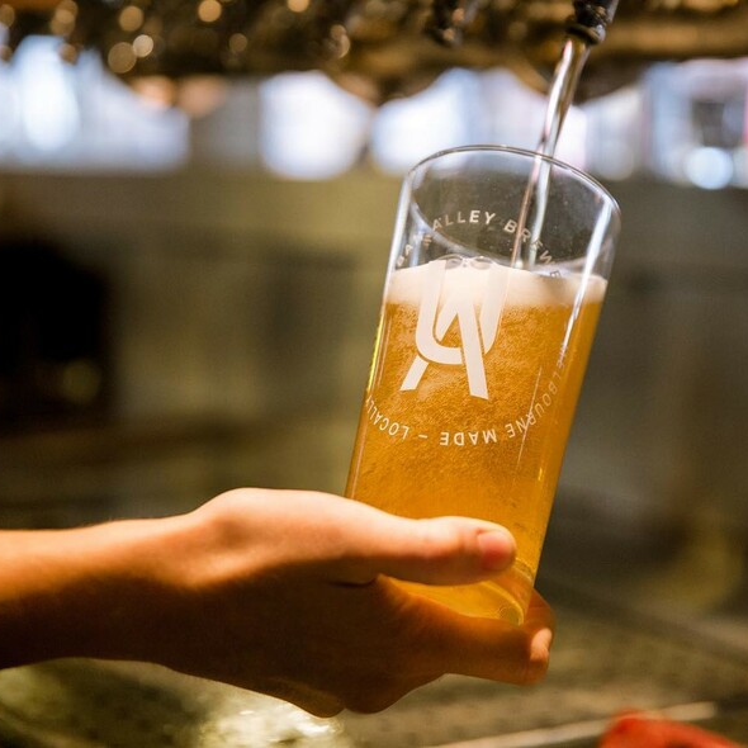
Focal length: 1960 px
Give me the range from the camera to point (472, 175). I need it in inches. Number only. 25.0
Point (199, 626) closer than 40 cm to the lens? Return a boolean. false
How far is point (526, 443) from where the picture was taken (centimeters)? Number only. 63.1
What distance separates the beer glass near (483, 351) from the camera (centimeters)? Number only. 62.1
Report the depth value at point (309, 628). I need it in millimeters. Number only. 632
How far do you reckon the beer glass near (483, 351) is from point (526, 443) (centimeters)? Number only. 3.4
